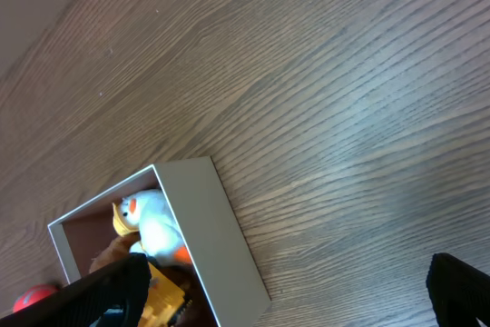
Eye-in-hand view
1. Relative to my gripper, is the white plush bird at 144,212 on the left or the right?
Going by the photo, left.
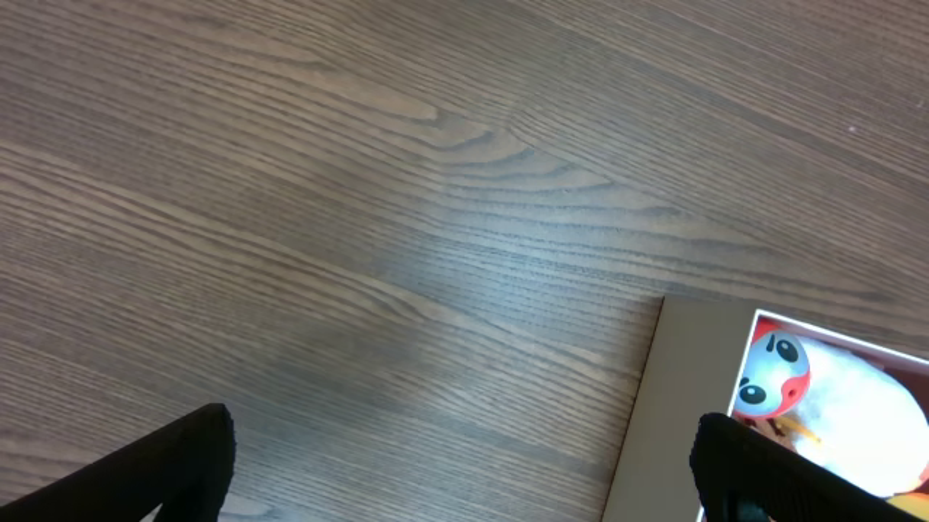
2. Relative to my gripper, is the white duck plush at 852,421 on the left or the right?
Going by the photo, right.
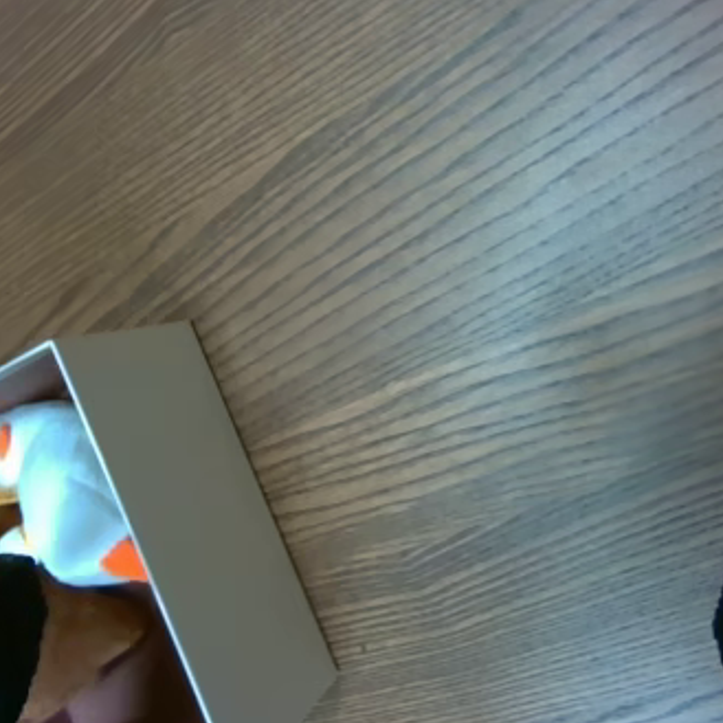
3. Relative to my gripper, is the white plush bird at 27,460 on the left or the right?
Going by the photo, left.
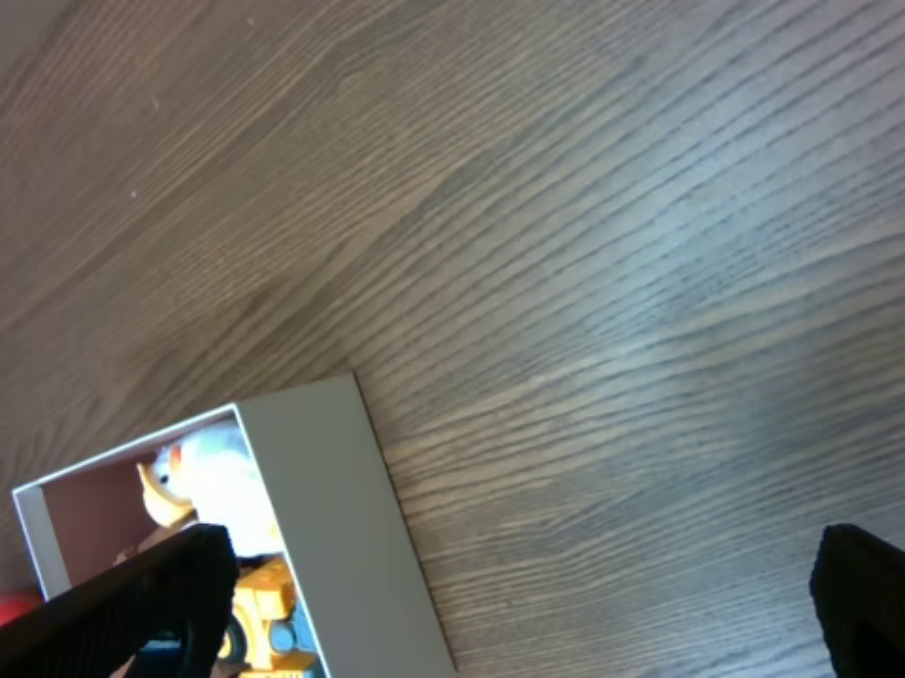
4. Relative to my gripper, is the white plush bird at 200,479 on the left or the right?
Going by the photo, left.
